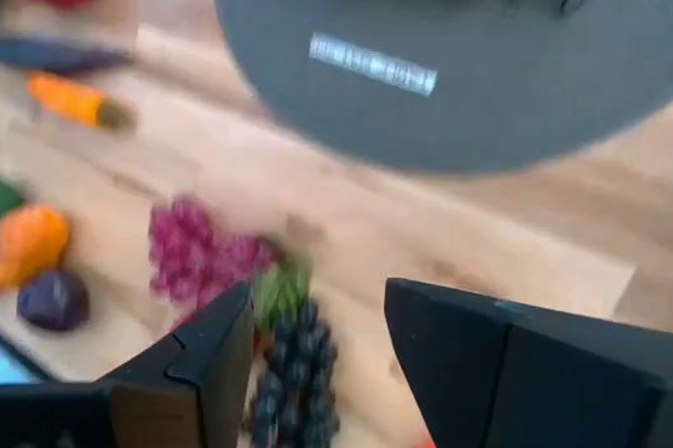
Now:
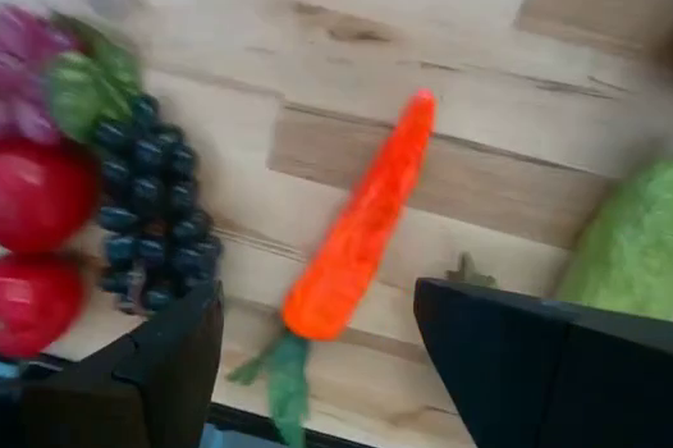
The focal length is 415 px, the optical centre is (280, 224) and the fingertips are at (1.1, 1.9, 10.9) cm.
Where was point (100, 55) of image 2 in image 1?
[287, 267]
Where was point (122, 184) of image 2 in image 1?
[281, 366]
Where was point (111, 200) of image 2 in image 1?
[273, 376]
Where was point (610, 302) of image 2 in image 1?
out of view
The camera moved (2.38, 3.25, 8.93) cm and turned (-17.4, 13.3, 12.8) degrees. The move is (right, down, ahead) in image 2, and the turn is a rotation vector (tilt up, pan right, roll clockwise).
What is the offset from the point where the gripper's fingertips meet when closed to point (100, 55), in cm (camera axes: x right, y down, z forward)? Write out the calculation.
Same point in image 1: (287, 267)
Lens distortion: small
Without the rotation = (287, 267) rotated by (17.4, -13.3, -12.8) degrees = (184, 148)
Parallax in y = 148 - 55 = 93 px
Pixels from centre = 148 - 224 = -76 px
Depth = (focal length * move down - pixels from centre * move ahead) / parallax = (415 * 3.25 - (-76) * 8.93) / 93 = (1348.75 - (-678.68)) / 93 = 2027.43 / 93 = 21.8 cm
Right of the camera ≈ -9.6 cm
Down from the camera ≈ -9.0 cm
From the fingertips = (right, down, depth) - fingertips = (-9.6, -9.0, 21.8) - (1.1, 1.9, 10.9) = (-10.7, -10.9, 10.9) cm
Between the fingers? no
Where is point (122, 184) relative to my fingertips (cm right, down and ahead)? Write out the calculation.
Same point in image 1: (281, 366)
Lens distortion: small
Without the rotation = (281, 366) rotated by (17.4, -13.3, -12.8) degrees = (203, 244)
Parallax in x = 203 - 122 = 81 px
Pixels from centre = 203 - 280 = -77 px
Depth = (focal length * move right - pixels from centre * move ahead) / parallax = (415 * 2.38 - (-77) * 8.93) / 81 = (987.7 - (-687.61)) / 81 = 1675.31 / 81 = 20.7 cm
Right of the camera = (x - centre x) * depth / focal length = (122 - 280) * 20.7 / 415 = -7.9 cm
Down from the camera = (y - centre y) * depth / focal length = (184 - 224) * 20.7 / 415 = -2.0 cm
From the fingertips = (right, down, depth) - fingertips = (-7.9, -2.0, 20.7) - (1.1, 1.9, 10.9) = (-9.0, -3.9, 9.8) cm
Between the fingers? no
